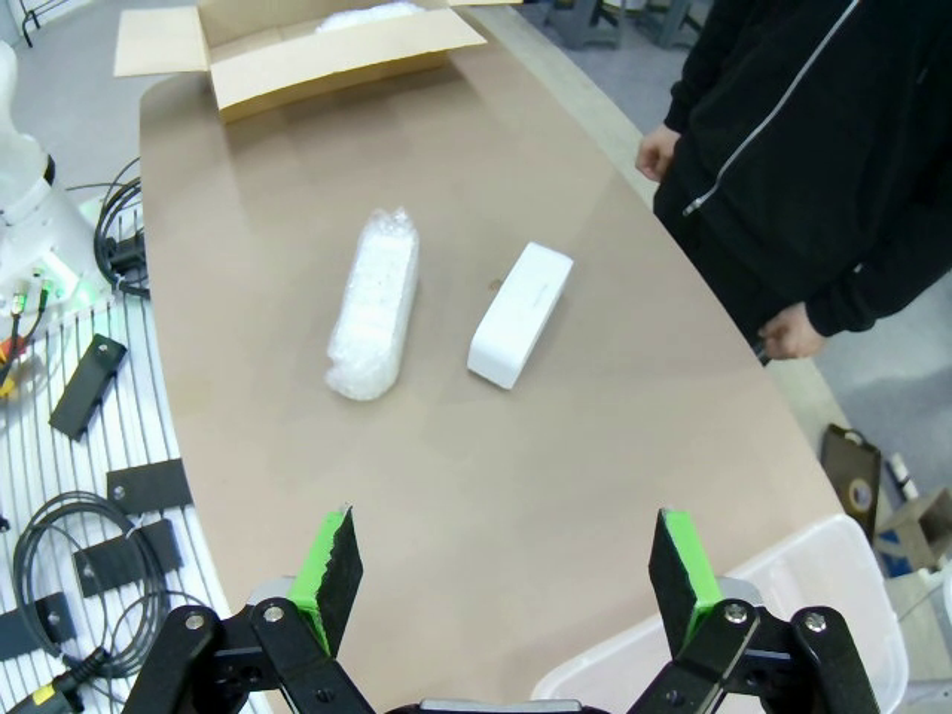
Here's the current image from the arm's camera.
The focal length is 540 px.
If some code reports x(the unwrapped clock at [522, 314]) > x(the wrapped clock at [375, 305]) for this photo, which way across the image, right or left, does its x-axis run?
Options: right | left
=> right
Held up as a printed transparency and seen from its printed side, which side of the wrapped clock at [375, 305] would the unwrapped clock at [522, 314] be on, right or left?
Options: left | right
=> right
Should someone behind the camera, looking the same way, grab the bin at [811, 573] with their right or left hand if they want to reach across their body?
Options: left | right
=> left
